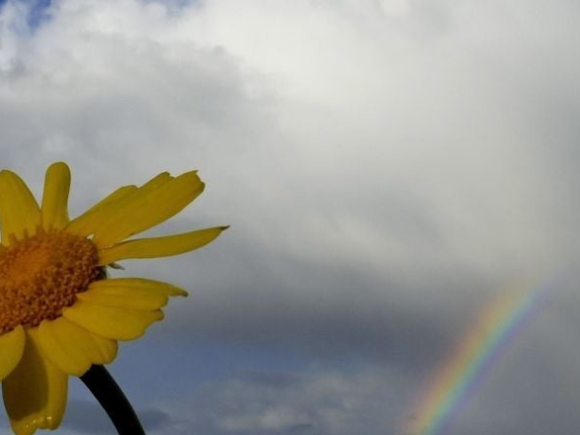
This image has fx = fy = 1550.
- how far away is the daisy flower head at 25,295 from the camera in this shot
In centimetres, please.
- Looks like 18.6 centimetres.
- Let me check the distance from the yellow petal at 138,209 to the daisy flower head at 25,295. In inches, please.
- roughly 0.8 inches
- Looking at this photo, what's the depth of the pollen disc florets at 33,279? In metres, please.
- The depth is 0.187 metres.
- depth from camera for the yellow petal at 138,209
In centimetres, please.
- Maybe 19.8 centimetres.
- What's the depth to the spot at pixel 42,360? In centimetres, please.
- Around 17.7 centimetres.
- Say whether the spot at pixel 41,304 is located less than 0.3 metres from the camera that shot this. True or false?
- True.
